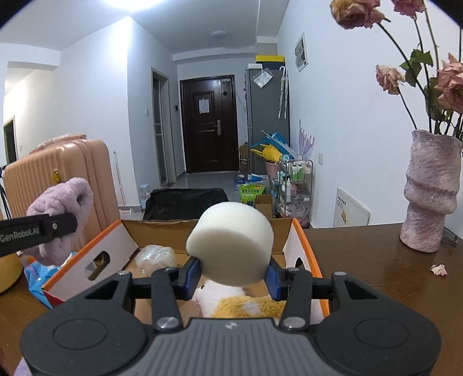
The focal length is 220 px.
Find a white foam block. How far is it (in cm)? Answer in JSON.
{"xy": [231, 240], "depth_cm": 11.6}
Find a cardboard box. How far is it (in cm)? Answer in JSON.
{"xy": [292, 246], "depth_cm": 32.3}
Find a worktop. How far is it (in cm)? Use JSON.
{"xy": [376, 275], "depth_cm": 28.5}
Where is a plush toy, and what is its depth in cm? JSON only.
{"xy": [231, 304], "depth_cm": 19.8}
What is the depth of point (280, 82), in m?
2.427
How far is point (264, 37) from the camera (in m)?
2.661
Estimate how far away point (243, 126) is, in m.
4.325
